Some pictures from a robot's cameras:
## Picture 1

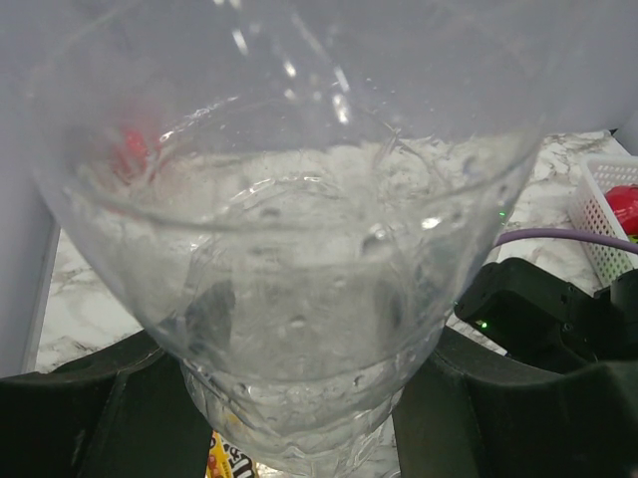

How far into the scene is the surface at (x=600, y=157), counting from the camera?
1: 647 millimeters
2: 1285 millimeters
1
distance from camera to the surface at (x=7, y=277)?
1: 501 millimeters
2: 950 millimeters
1
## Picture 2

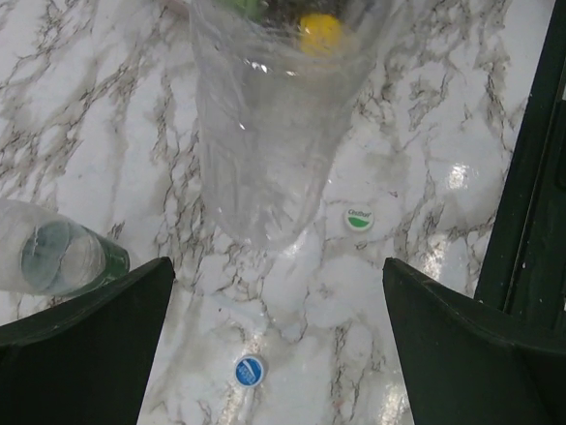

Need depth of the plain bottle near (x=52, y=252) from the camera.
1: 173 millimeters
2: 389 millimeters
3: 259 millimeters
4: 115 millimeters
3
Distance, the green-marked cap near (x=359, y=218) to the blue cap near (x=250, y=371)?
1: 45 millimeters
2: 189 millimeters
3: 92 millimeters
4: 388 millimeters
2
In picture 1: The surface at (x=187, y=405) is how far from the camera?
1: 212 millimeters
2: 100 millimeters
2
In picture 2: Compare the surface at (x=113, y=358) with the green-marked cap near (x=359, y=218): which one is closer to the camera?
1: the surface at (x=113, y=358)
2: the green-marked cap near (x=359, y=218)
1
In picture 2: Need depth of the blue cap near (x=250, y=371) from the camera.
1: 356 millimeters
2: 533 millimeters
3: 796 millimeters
1
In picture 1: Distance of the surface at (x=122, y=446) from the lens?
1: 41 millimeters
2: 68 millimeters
2
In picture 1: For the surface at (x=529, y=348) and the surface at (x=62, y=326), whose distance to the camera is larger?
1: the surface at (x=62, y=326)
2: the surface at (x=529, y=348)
1
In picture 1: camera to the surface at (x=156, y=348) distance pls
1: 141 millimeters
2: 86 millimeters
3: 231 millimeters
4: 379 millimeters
2
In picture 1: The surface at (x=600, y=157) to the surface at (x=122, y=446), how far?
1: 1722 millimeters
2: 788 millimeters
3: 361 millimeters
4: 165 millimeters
2
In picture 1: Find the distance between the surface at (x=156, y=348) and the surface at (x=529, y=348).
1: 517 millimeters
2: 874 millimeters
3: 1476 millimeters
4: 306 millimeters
4
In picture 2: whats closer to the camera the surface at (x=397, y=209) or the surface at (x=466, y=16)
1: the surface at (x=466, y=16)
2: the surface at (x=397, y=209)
2
